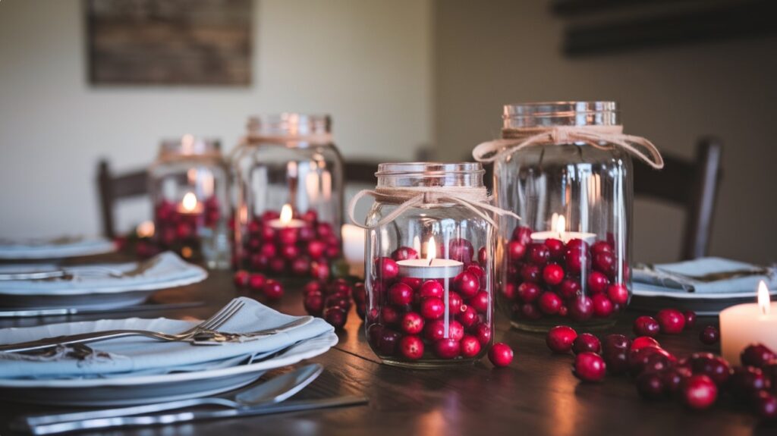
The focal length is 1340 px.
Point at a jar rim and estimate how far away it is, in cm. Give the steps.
Location: (558, 108)
Endpoints: (504, 111), (617, 106)
Size in pixels = √((617 − 504)² + (111 − 106)²) = 113 px
True size ≈ 8.6 cm
Depth = focal length × true size ÷ size in pixels = 1340 × 8.6 ÷ 113 = 102.0 cm
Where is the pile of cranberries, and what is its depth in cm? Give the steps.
Location: (561, 279)
Endpoints: (508, 271), (627, 289)
Size in pixels = √((627 − 508)² + (289 − 271)²) = 120 px
True size ≈ 9.0 cm
Depth = focal length × true size ÷ size in pixels = 1340 × 9.0 ÷ 120 = 100.5 cm
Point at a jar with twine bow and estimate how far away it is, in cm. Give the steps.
Location: (564, 211)
Endpoints: (564, 322), (565, 101)
Size in pixels = √((565 − 564)² + (322 − 101)²) = 221 px
True size ≈ 16.8 cm
Depth = focal length × true size ÷ size in pixels = 1340 × 16.8 ÷ 221 = 101.9 cm
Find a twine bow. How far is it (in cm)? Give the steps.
Location: (569, 136)
Endpoints: (479, 144), (657, 148)
Size in pixels = √((657 − 479)² + (148 − 144)²) = 178 px
True size ≈ 13.5 cm
Depth = focal length × true size ÷ size in pixels = 1340 × 13.5 ÷ 178 = 101.6 cm
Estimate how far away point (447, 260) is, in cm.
90.9
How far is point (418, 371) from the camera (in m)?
0.886
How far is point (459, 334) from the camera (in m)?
0.886
